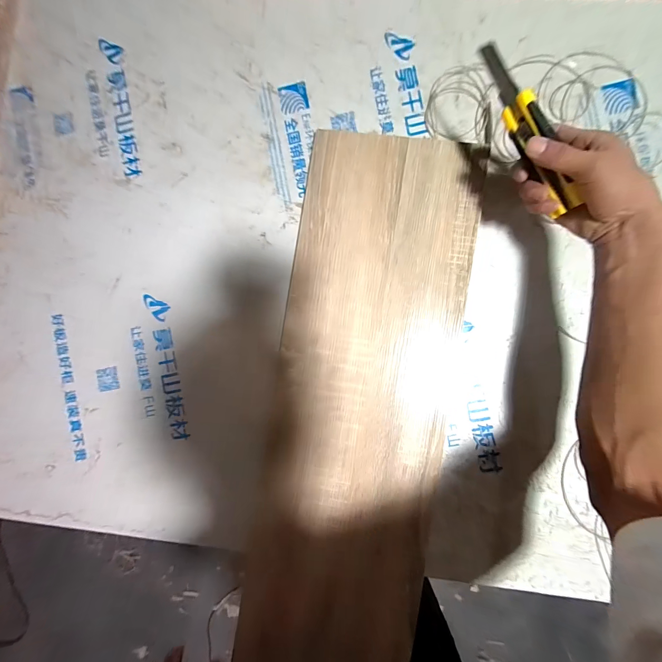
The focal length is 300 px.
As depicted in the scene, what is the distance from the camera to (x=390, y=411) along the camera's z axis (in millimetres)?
409

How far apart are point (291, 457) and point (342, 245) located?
0.987 ft

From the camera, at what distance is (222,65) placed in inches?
17.46

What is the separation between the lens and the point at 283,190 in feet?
1.440

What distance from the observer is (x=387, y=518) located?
1.329ft

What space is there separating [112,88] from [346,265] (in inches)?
17.69

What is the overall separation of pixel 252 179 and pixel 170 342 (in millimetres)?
270

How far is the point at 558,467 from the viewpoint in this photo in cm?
39.8

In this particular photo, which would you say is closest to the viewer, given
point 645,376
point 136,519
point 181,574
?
point 645,376

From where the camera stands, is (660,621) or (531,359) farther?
(531,359)

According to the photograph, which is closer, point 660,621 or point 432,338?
point 660,621

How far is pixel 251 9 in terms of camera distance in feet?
1.438

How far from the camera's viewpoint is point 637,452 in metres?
0.255

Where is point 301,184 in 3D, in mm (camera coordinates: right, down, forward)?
(-43, -211, 437)

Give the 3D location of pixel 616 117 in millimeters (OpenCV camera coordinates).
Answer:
(371, -277, 395)

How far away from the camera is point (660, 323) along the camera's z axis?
258 mm

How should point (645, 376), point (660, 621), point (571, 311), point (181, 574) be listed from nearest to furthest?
point (660, 621) < point (645, 376) < point (571, 311) < point (181, 574)

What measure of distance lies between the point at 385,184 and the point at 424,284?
0.482ft

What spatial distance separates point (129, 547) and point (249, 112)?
162.3 cm

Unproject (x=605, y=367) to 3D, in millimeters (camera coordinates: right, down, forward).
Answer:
(254, 34, 281)

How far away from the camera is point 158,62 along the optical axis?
45.3cm

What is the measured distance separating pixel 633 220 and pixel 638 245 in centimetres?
2.3
